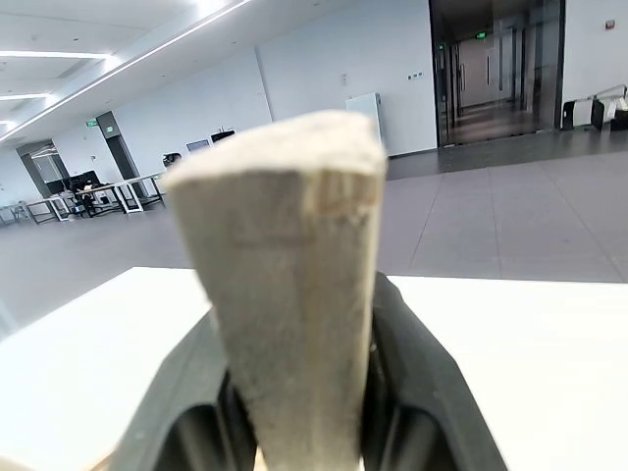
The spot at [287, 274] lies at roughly 55 mm from the camera.
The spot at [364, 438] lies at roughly 64 mm from the camera.
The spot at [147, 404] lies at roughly 57 mm from the camera.
